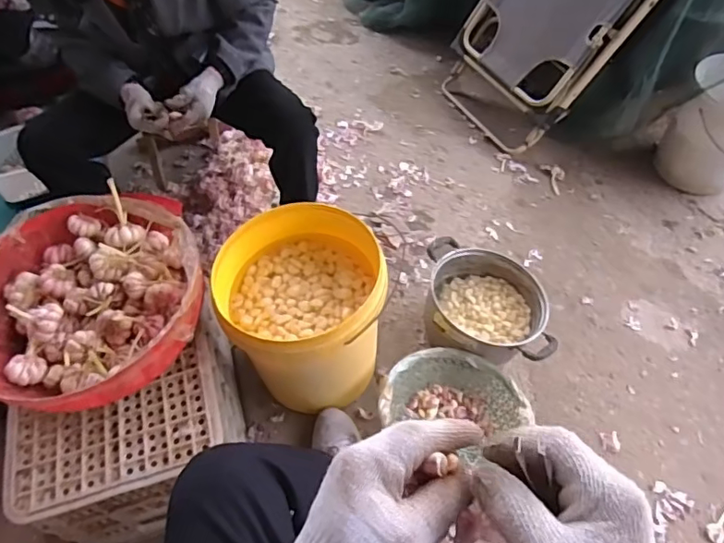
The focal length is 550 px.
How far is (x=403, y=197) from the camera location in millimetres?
1917

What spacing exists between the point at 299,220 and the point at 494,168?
1.28 metres

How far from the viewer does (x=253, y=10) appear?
137.4 centimetres

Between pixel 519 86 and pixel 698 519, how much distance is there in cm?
161.9

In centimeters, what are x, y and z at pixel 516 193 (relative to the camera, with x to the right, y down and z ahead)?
(58.8, -29.7, 208.3)

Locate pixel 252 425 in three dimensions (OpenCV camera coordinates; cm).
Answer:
(-26.4, 37.1, 131.3)

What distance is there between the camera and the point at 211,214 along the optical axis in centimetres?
167.1

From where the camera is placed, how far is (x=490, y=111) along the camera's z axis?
2522 mm

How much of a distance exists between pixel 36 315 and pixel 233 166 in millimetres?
850

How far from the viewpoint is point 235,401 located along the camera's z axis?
131.8 cm

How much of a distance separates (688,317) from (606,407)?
54.0 cm

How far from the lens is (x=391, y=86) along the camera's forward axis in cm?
259.7

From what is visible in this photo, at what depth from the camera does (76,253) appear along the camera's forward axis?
1.13 meters

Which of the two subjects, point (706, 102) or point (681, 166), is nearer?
point (706, 102)

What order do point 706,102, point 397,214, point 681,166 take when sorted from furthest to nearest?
point 681,166 → point 706,102 → point 397,214

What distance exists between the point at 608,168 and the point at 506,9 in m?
0.80

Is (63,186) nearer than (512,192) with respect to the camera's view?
Yes

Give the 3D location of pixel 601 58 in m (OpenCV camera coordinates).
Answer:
(0.867, -0.771, 1.987)

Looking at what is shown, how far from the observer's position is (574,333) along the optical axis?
1598 millimetres

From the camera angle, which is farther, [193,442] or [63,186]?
[63,186]

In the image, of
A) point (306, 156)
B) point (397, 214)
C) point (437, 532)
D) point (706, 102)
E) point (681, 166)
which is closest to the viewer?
point (437, 532)

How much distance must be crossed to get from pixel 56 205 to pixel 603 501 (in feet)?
3.90

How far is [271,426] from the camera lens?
51.33 inches
